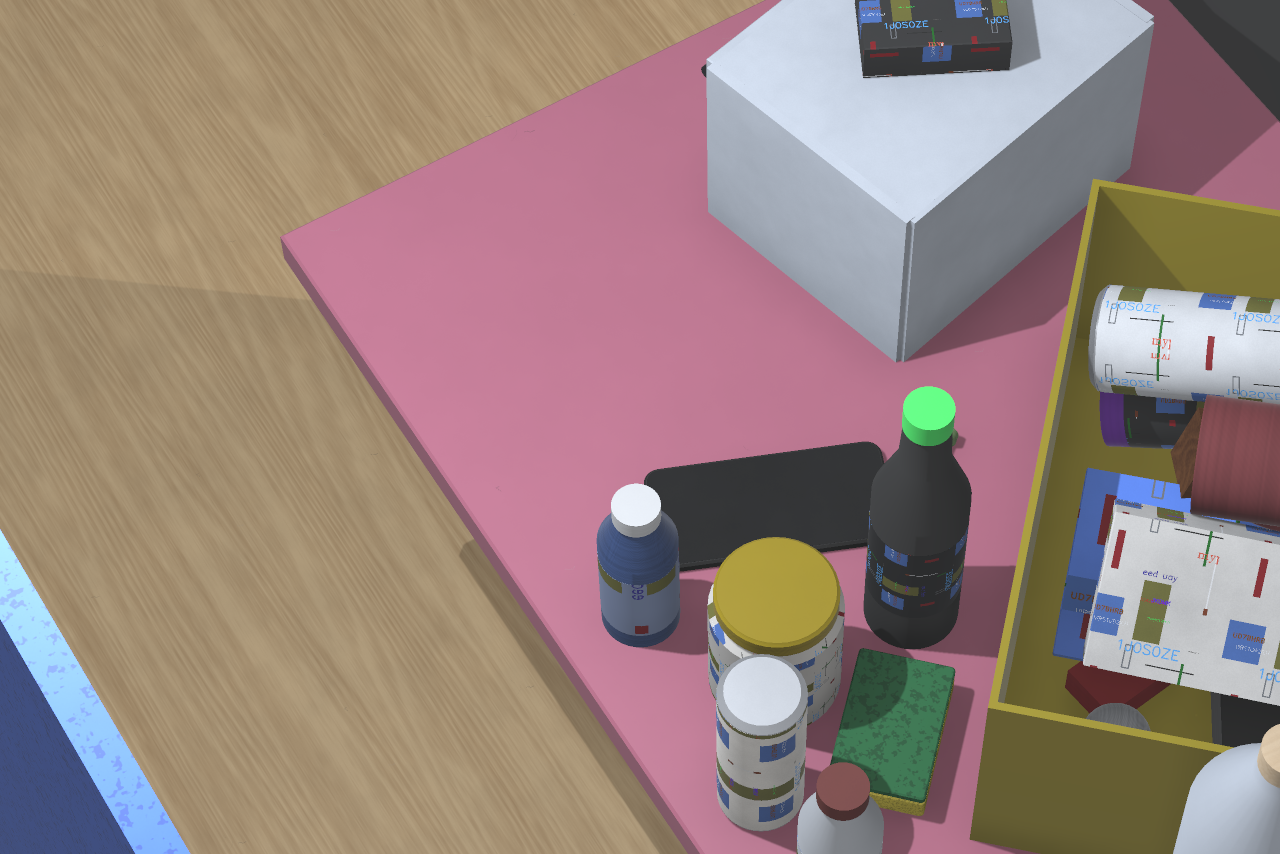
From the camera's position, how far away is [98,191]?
3233 mm

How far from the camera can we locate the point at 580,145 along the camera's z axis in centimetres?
229.1

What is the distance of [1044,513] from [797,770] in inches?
10.87

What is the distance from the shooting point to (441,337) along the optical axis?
2206mm

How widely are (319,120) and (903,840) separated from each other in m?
1.470

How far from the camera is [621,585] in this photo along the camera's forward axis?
201.4 cm

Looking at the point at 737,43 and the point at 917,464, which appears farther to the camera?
the point at 737,43

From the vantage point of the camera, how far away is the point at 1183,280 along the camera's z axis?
2.111 meters

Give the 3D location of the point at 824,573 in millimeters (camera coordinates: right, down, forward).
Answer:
(110, 88, 1973)

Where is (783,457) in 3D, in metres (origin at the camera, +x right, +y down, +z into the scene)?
(0.093, 0.020, 2.139)

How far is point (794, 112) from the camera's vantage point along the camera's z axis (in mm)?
2106

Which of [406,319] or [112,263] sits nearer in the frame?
[406,319]

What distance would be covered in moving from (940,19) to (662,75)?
0.279 m

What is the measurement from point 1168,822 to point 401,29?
1643mm

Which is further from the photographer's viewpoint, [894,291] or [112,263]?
[112,263]

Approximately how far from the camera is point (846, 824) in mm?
1853

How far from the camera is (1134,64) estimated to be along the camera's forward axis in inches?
84.98
